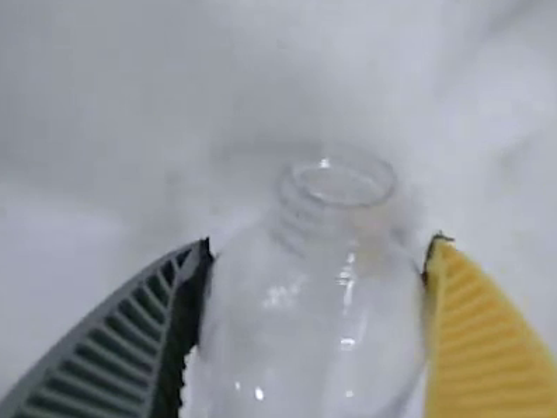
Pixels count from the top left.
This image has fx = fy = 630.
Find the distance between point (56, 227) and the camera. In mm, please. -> 132
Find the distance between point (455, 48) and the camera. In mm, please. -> 110
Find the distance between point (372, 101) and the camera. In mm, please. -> 116
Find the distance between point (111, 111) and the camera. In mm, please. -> 117
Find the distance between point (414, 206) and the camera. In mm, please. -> 129
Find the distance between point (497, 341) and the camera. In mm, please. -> 103
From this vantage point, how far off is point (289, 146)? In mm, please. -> 121
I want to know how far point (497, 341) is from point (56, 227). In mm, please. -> 88
